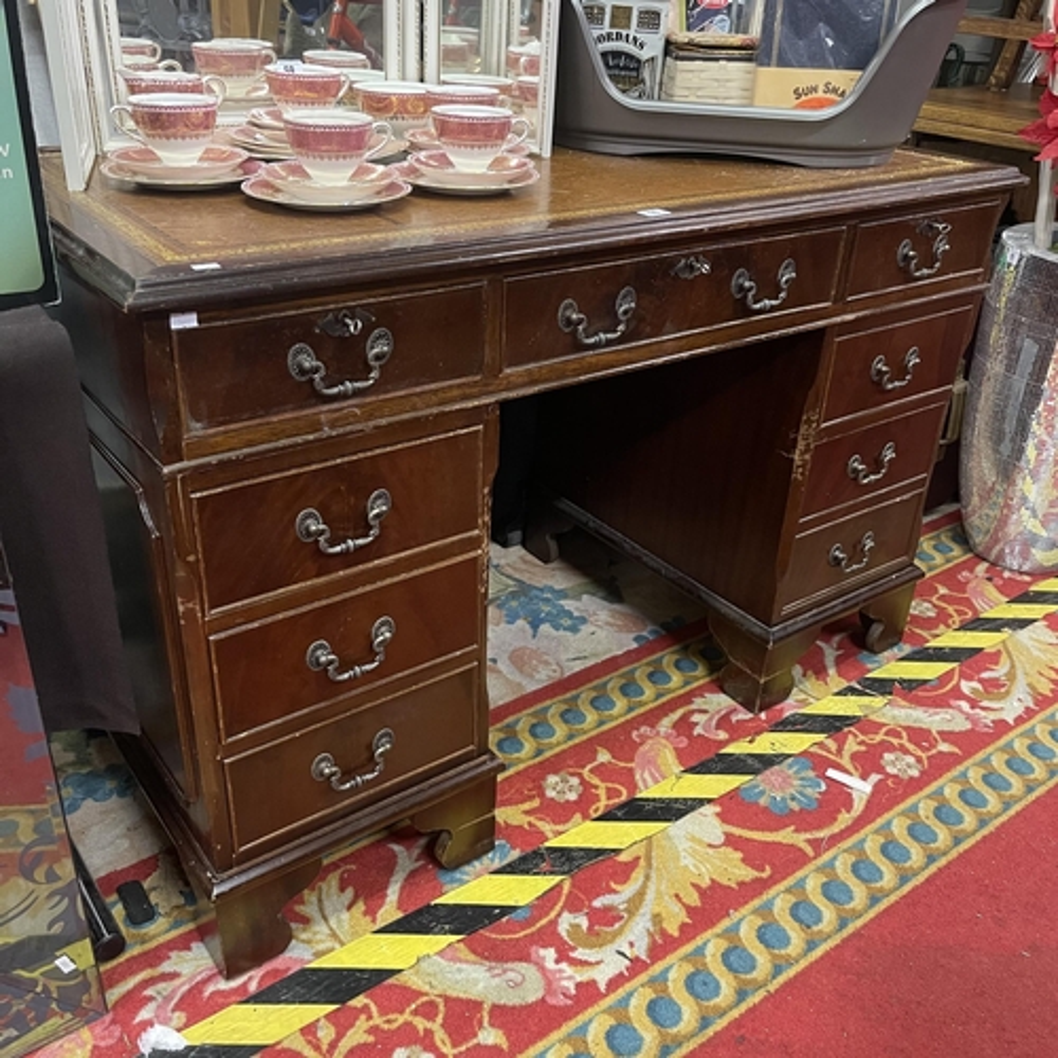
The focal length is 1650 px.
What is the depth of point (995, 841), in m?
2.104
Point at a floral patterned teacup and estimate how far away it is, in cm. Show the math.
Pixel: (170, 123)
Edges: (111, 113), (212, 130)
Size in pixels = sqrt((212 - 111)^2 + (130 - 113)^2) = 102 px
True size: about 10.5 cm
Depth = focal length * true size / size in pixels = 1650 * 10.5 / 102 = 169.9 cm
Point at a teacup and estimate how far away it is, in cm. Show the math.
Pixel: (333, 140)
Edges: (288, 142), (392, 138)
Size in pixels = sqrt((392 - 288)^2 + (142 - 138)^2) = 104 px
True size: about 10.6 cm
Depth = focal length * true size / size in pixels = 1650 * 10.6 / 104 = 168.2 cm
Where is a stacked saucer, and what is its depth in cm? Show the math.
Pixel: (326, 195)
Edges: (244, 187), (409, 189)
Size in pixels = sqrt((409 - 244)^2 + (189 - 187)^2) = 165 px
True size: about 17.0 cm
Depth = focal length * true size / size in pixels = 1650 * 17.0 / 165 = 170.0 cm
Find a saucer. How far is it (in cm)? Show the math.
Pixel: (293, 202)
Edges: (244, 193), (407, 193)
Size in pixels = 407 - 244 = 163 px
True size: about 16.8 cm
Depth = focal length * true size / size in pixels = 1650 * 16.8 / 163 = 170.1 cm
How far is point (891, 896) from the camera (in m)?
2.007
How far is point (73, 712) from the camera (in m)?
1.702
